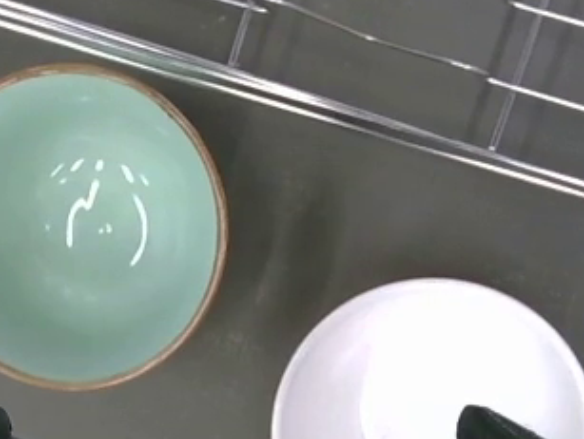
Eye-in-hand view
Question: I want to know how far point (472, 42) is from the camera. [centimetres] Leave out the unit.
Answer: 32.6

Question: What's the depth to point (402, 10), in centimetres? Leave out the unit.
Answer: 32.8

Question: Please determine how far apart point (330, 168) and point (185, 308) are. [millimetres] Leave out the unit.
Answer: 92

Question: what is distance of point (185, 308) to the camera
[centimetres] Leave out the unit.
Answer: 28.1

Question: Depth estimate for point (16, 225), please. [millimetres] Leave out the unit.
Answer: 310

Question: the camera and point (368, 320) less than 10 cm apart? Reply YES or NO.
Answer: NO

